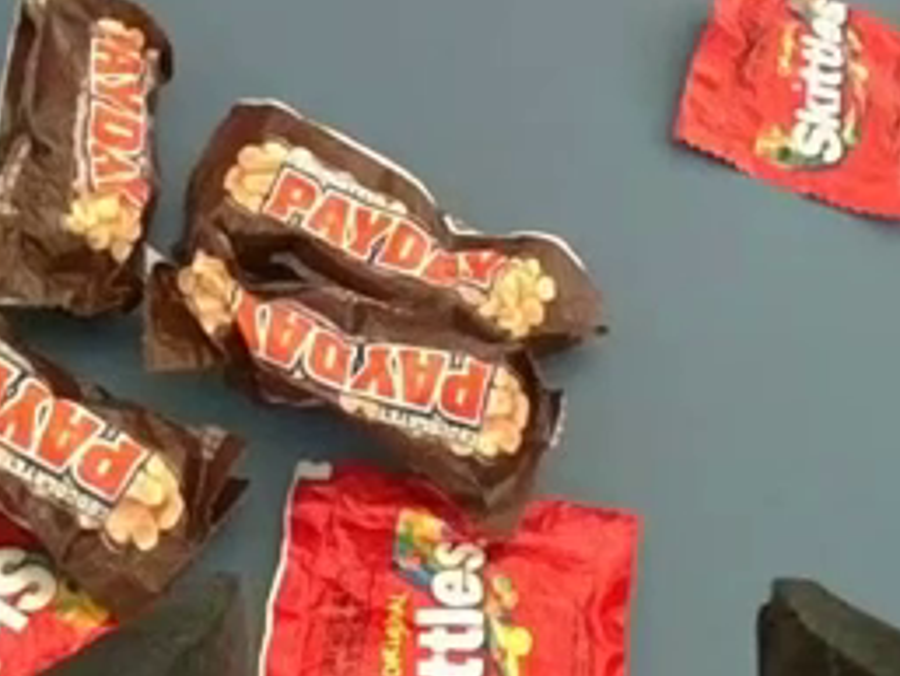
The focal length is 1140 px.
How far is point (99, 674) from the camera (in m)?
0.080
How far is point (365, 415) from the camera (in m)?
0.219
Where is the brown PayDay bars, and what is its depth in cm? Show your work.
Location: (348, 313)
Endpoints: (156, 267), (542, 458)
Size in pixels = √((542 - 156)² + (458 - 267)²) = 431 px
Physical size ≈ 8.8 cm
Depth = focal length × physical size / size in pixels = 1140 × 8.8 / 431 = 23.3 cm
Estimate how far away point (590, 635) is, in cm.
22.8
